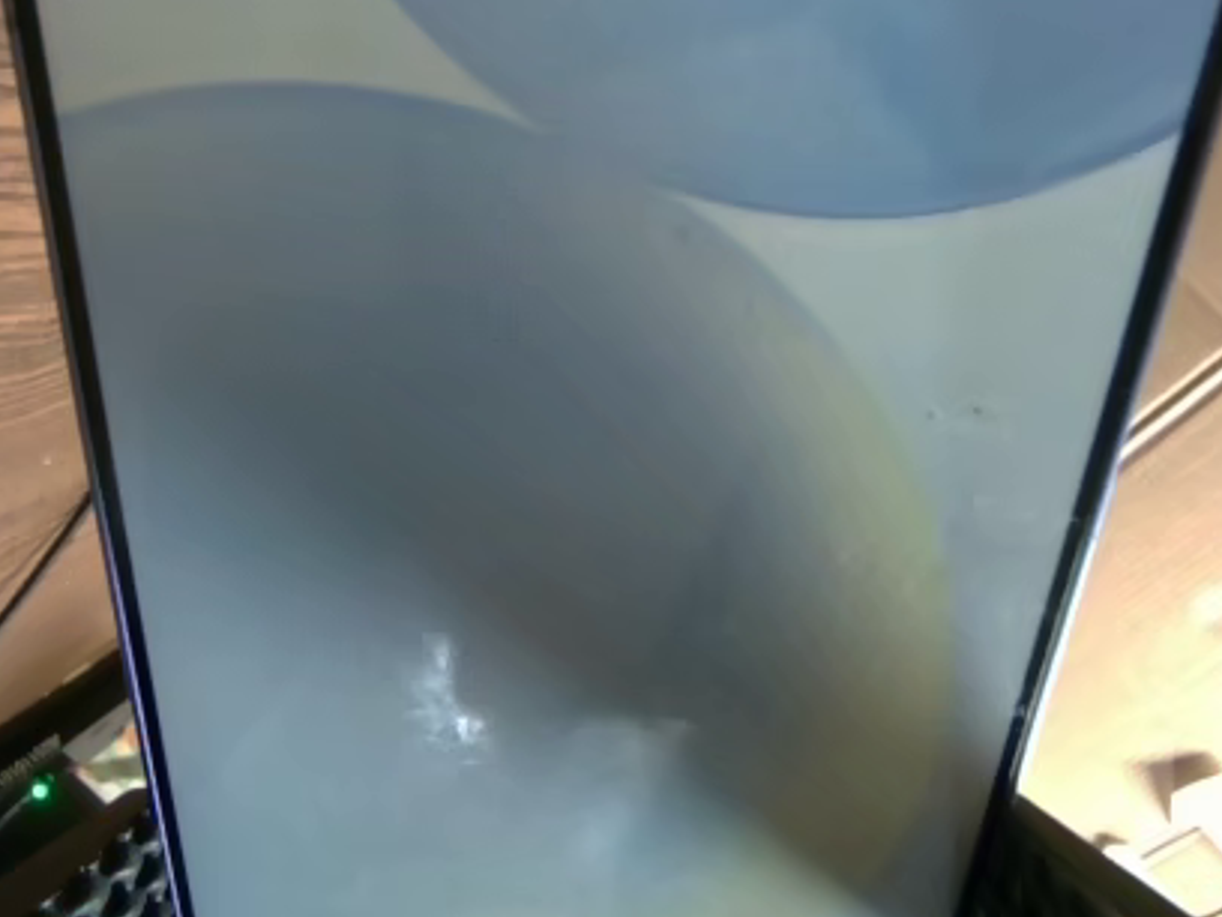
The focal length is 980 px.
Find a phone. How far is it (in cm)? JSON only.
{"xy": [612, 274], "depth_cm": 7.0}
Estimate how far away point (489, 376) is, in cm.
7.3
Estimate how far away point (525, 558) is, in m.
0.079
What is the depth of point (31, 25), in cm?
6.5
